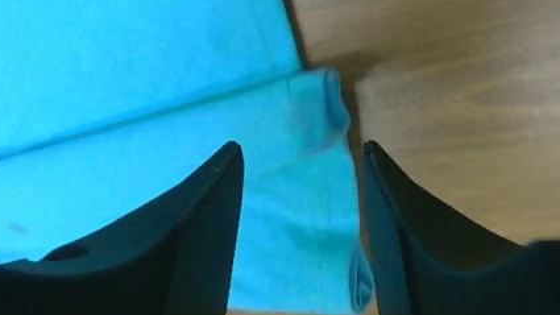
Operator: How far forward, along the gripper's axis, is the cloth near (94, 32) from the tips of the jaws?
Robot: 2.7 in
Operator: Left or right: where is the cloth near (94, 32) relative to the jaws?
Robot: left
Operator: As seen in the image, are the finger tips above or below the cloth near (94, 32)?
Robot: below
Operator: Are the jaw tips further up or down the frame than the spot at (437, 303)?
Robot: up
